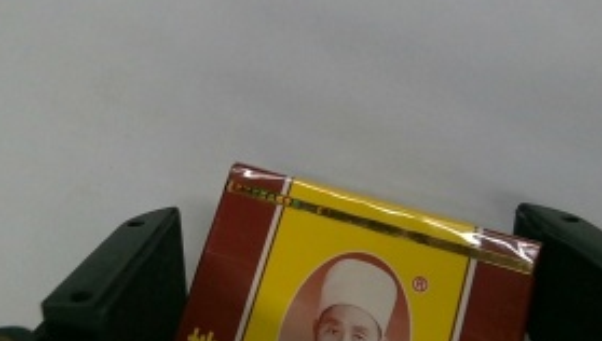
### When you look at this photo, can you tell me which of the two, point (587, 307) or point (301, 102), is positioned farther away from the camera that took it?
Point (301, 102).

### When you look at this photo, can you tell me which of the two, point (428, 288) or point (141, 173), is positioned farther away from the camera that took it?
Point (141, 173).

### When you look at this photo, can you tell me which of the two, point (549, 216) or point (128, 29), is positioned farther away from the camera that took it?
Point (128, 29).

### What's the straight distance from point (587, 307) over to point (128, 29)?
125 millimetres.

